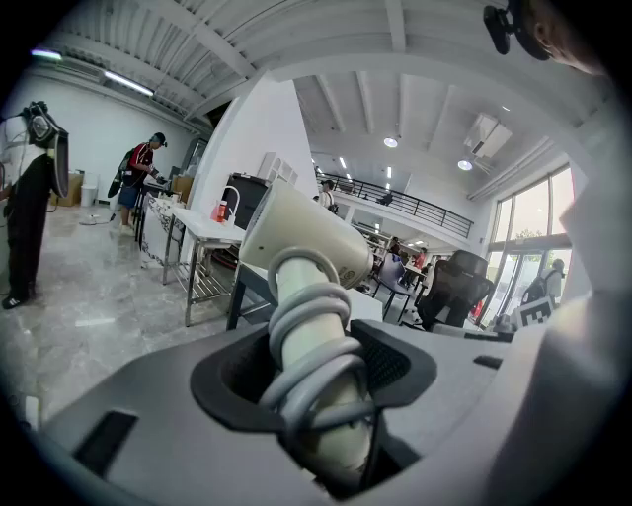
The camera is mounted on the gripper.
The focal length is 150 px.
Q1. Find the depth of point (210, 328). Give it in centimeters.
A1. About 100.6 centimeters.

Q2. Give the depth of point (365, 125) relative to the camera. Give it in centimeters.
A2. About 504.5 centimeters from the camera.

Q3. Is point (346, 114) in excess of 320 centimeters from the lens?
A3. Yes.

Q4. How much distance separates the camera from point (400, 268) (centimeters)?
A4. Point (400, 268) sits about 205.8 centimeters away.

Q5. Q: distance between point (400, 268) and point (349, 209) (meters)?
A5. Just about 4.889 meters.

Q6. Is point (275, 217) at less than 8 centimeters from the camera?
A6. No.

